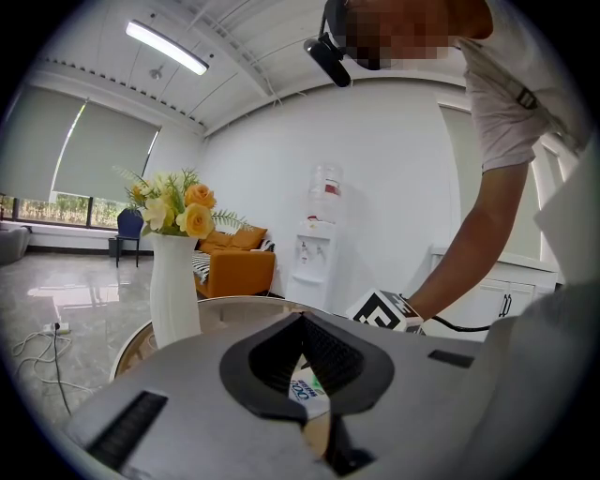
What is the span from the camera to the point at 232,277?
41.00 inches

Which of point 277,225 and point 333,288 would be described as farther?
point 277,225

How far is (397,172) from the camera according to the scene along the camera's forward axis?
102.2 centimetres

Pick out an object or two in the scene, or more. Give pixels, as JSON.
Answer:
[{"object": "bottle", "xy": [307, 388]}]

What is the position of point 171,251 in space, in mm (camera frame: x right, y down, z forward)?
(-197, 19, 169)

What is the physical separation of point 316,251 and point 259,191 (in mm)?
1182

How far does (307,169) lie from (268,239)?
88.5 centimetres

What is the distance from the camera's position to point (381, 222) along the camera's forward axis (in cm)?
107.6

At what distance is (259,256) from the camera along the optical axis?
1293 millimetres

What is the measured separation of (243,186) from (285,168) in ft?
2.351

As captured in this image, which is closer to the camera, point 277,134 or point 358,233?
point 358,233

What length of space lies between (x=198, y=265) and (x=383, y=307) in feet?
4.511

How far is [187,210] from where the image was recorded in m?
0.141

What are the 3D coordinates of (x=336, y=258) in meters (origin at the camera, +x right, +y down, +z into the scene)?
(0.280, 0.155, 1.110)

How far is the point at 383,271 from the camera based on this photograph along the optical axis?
41.06 inches

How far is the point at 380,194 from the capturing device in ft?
3.567

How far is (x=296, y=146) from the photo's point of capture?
4.922 feet

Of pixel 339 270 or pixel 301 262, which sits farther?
pixel 339 270
